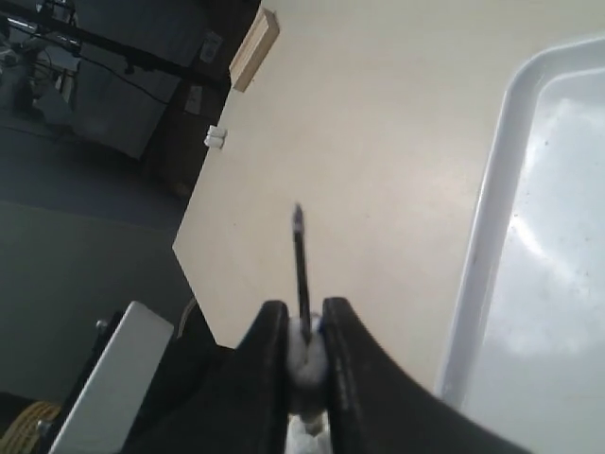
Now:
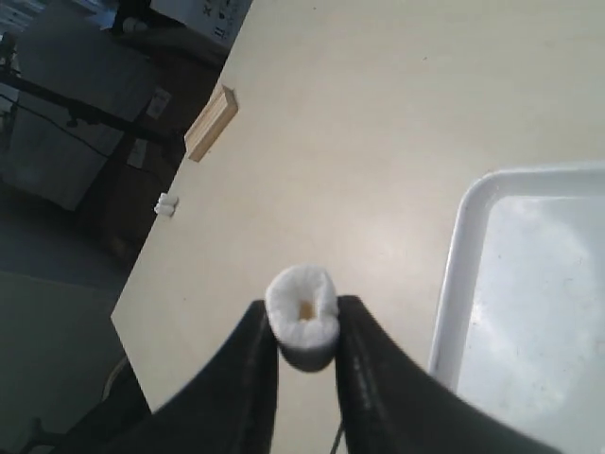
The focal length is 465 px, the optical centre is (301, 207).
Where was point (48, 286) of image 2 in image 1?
[120, 227]
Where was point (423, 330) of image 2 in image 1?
[463, 228]
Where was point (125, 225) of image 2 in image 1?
[186, 170]
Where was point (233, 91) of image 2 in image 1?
[274, 13]
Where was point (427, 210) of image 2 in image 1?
[470, 105]
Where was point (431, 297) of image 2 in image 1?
[471, 194]
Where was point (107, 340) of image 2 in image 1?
[176, 276]
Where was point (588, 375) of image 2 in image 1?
out of view
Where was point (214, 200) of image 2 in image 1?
[259, 127]
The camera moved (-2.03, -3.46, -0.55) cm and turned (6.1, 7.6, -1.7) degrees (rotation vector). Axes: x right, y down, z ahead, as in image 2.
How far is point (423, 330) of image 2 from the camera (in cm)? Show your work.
Match in image 1: (463, 228)
Lens distortion: small
Without the rotation = (463, 228) rotated by (-6.1, -7.6, 1.7) degrees = (396, 280)
Parallax in y = 280 - 330 = -50 px
Pixels from centre = 280 - 207 = 73 px
Depth = (focal length × move down - pixels from centre × move ahead) / parallax = (465 × (-3.46) - 73 × (-0.55)) / (-50) = (-1608.9 - (-40.15)) / (-50) = -1568.75 / (-50) = 31.4 cm
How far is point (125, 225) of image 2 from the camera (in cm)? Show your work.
Match in image 1: (186, 170)
Lens distortion: small
Without the rotation = (186, 170) rotated by (-6.1, -7.6, 1.7) degrees = (119, 215)
Parallax in y = 215 - 225 = -10 px
Pixels from centre = 215 - 207 = 8 px
Depth = (focal length × move down - pixels from centre × move ahead) / parallax = (465 × (-3.46) - 8 × (-0.55)) / (-10) = (-1608.9 - (-4.4)) / (-10) = -1604.5 / (-10) = 160.4 cm
